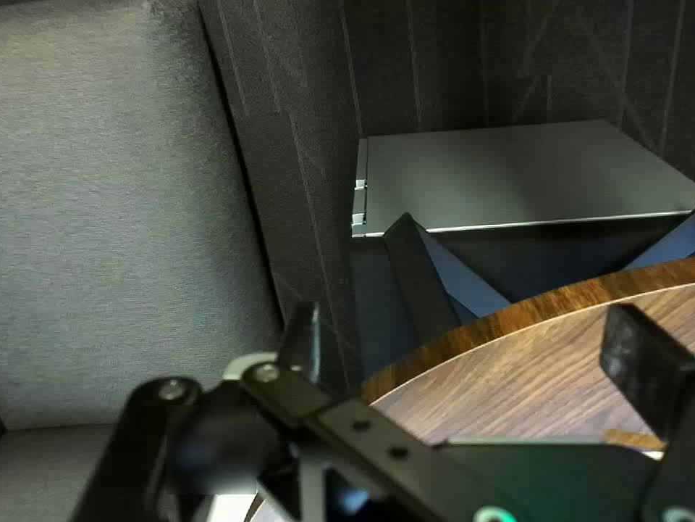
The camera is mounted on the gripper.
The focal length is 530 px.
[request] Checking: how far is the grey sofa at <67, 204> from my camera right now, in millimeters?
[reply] 982 millimeters
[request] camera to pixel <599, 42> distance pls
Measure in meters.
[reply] 1.084 meters
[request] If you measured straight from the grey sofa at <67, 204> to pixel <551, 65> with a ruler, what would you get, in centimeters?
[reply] 99.6 centimeters
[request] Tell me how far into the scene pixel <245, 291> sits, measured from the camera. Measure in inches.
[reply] 43.6 inches
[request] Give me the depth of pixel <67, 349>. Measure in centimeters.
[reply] 114.2 centimeters
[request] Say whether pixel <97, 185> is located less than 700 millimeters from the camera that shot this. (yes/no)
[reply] no
